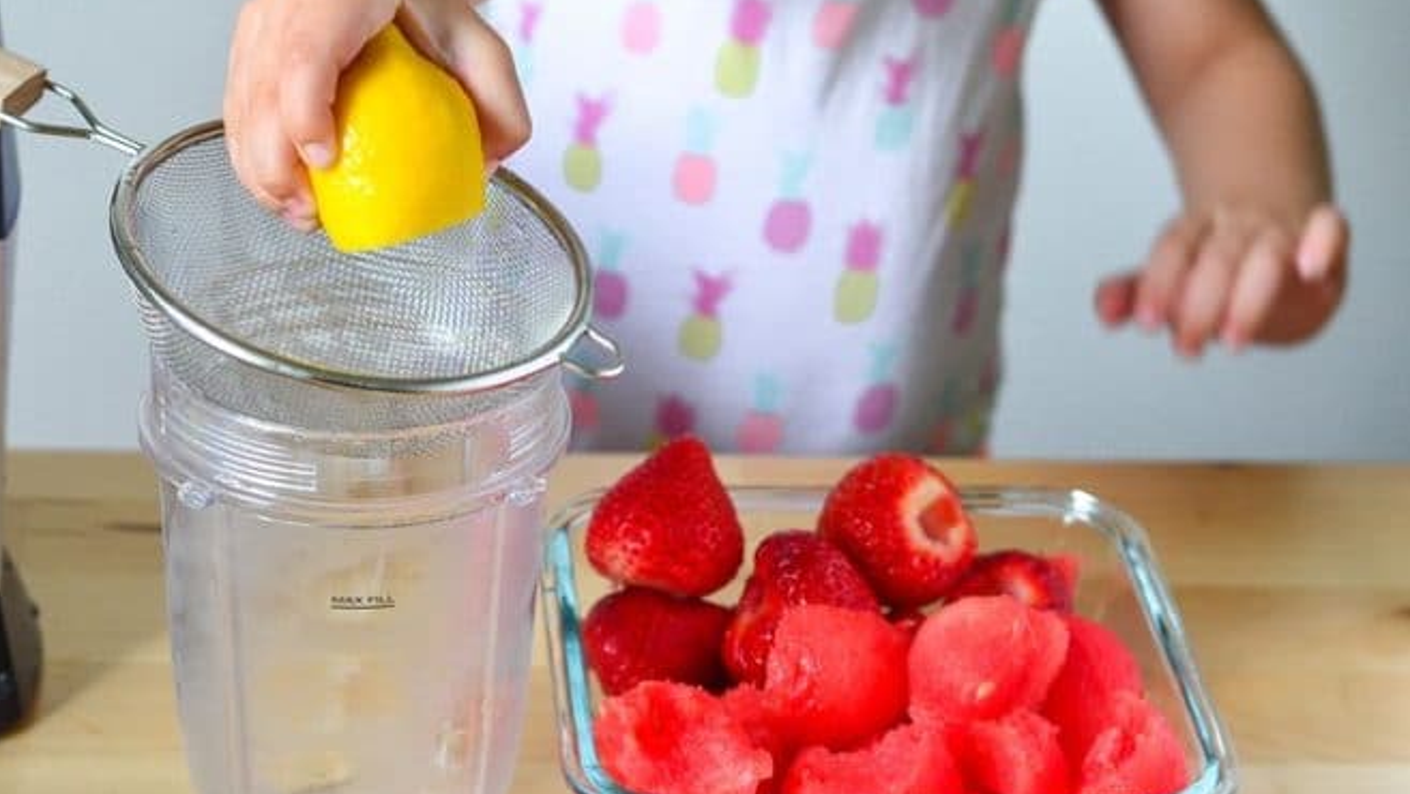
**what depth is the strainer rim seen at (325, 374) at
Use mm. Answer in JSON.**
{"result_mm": 756}

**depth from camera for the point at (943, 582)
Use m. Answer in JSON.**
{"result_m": 0.902}

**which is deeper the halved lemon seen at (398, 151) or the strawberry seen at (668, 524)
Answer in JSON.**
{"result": "strawberry"}

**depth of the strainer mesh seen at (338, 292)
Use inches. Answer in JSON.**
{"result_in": 33.7}

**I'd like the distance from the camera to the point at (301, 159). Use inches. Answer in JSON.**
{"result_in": 29.8}

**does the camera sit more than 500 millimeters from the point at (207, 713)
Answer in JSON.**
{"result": true}

